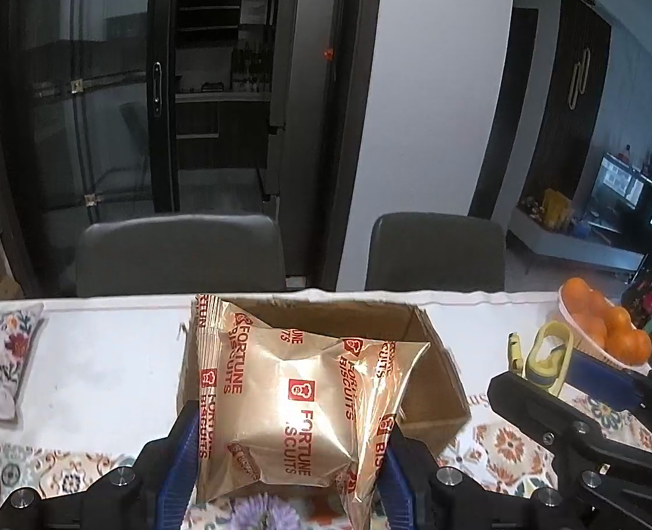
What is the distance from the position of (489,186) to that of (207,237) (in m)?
2.883

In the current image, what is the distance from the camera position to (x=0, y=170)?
1001mm

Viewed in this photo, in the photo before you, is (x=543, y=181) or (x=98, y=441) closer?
(x=98, y=441)

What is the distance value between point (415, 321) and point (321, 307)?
4.04 inches

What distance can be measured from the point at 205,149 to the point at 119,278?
276.0 cm

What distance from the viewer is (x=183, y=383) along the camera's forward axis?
244 mm

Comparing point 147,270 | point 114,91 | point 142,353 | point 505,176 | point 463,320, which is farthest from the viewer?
point 505,176

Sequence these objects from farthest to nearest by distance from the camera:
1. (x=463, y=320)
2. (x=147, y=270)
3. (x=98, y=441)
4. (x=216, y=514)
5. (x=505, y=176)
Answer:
(x=505, y=176) → (x=463, y=320) → (x=147, y=270) → (x=98, y=441) → (x=216, y=514)

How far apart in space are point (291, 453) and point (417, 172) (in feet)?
4.881

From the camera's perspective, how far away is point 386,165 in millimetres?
1398

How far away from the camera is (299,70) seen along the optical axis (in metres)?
1.346

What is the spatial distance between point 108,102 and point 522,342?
1.506 meters

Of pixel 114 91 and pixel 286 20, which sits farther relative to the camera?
pixel 286 20

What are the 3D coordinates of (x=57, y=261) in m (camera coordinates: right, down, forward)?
(-1.279, -0.067, 1.368)

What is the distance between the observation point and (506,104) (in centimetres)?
248.3

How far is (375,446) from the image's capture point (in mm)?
84

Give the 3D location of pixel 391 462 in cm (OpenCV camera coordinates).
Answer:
(1.8, 4.9, 8.0)

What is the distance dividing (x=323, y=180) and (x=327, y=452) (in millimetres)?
1547

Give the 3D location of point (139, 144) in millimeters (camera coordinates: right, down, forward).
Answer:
(-721, -506, 1232)

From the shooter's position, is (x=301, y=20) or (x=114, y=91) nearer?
(x=114, y=91)

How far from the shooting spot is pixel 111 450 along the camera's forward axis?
310 mm

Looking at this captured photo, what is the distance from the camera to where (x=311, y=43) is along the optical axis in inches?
50.80

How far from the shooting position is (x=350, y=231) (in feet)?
5.014
